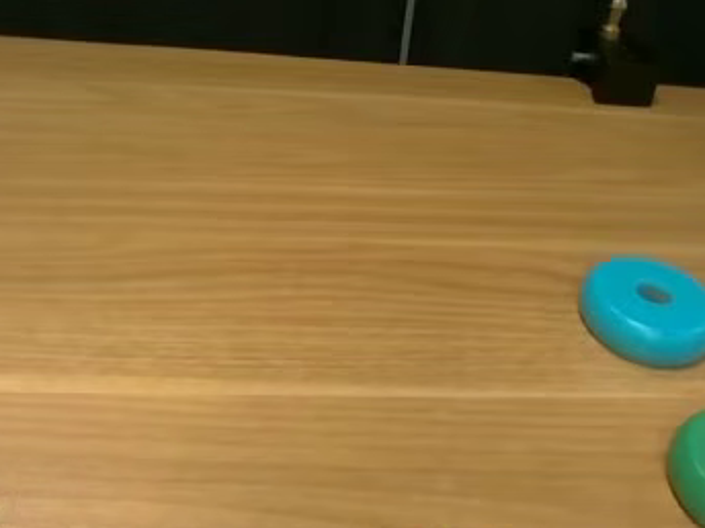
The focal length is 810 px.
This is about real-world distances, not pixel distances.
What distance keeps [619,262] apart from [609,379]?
0.208 ft

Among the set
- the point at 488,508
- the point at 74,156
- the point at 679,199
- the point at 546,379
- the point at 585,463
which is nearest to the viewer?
the point at 488,508

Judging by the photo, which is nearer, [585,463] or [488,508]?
[488,508]

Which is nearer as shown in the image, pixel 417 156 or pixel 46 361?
pixel 46 361

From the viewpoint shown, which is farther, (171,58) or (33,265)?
(171,58)

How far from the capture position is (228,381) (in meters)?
0.31

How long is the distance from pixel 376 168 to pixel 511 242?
0.10m

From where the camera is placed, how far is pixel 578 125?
0.55 meters

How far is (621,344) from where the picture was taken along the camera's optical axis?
0.35 m

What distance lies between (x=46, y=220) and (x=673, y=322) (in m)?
0.29

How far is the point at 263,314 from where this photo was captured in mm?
348

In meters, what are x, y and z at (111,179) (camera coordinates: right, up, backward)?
(-0.128, 0.046, -0.425)

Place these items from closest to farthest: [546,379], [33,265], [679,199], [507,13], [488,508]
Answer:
1. [488,508]
2. [546,379]
3. [33,265]
4. [679,199]
5. [507,13]

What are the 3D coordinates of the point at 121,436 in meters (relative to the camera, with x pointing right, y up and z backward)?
(-0.081, -0.061, -0.286)

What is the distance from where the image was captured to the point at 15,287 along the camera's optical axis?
34.4 centimetres

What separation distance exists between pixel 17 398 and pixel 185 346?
65 millimetres

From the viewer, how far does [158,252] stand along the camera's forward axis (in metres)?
0.38

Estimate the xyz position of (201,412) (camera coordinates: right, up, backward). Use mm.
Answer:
(-56, -55, -299)

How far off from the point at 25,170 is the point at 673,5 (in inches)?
22.39

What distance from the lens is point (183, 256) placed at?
0.38 m

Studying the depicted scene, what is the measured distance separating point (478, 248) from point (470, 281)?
1.20 inches

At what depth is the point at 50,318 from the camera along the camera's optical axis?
33.1cm

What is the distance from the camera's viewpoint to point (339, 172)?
456 mm
